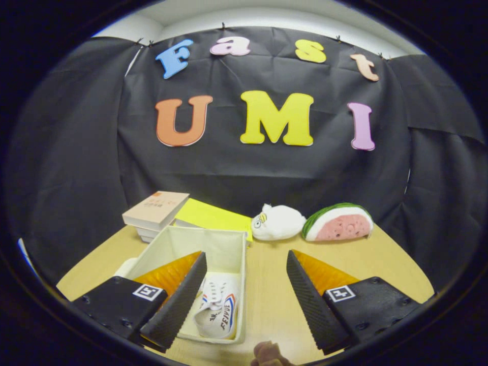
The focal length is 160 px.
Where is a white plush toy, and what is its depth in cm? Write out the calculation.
Pixel: (277, 222)
Edges: (251, 222), (305, 222)
Size in the image = 305 - 251 = 54 px
Real size ≈ 18.6 cm
Depth = focal length · real size / size in the image = 160 · 18.6 / 54 = 55.1 cm
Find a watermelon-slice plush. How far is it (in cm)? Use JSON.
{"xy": [339, 222], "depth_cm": 48.7}
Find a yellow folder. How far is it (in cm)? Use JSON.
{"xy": [212, 216], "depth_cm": 53.7}
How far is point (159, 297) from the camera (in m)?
0.061
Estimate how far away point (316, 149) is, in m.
0.727
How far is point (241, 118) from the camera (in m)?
0.705
